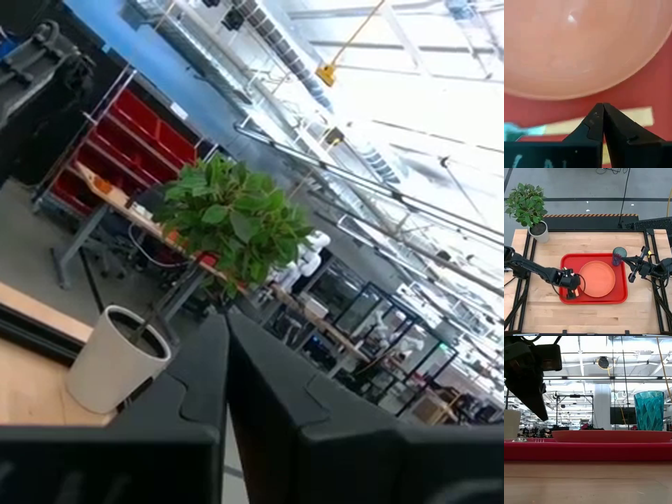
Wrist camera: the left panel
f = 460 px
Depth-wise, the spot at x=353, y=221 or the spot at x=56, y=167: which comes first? The spot at x=56, y=167, it seems.
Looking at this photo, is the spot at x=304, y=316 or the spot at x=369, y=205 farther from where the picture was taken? Looks like the spot at x=369, y=205.
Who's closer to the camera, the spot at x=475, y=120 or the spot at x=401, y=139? The spot at x=475, y=120 is the nearer one.
